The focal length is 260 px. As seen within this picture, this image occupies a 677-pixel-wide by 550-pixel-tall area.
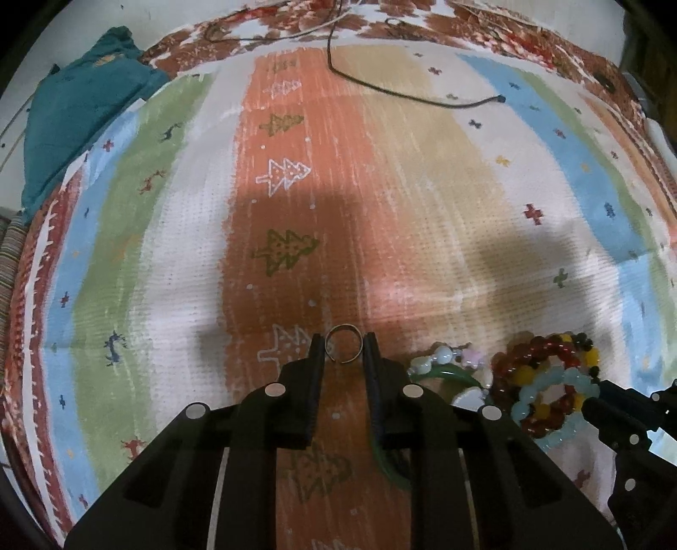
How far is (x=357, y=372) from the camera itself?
5.31 inches

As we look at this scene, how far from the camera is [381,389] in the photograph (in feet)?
0.265

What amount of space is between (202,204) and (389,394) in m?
0.184

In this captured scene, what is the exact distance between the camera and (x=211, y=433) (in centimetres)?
6.2

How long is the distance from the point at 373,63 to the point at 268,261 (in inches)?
11.61

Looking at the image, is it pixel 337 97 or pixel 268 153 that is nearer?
pixel 268 153

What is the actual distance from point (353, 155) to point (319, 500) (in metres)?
0.236

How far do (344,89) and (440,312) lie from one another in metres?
0.240

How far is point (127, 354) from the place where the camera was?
0.441 ft

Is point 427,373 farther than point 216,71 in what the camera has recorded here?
No

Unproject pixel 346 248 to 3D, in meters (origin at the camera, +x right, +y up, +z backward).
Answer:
(0.002, 0.019, -0.159)

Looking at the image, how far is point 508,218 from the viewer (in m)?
0.165

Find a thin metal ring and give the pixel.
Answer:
[344, 344]

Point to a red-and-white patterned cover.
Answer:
(507, 38)

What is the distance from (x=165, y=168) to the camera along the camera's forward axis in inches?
7.75

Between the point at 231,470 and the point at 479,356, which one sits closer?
the point at 231,470

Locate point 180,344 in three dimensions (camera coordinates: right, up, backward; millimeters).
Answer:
(-103, -41, -138)

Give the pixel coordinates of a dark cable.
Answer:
(389, 92)

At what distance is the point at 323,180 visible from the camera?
180 mm

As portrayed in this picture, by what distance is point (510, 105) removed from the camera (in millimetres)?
223
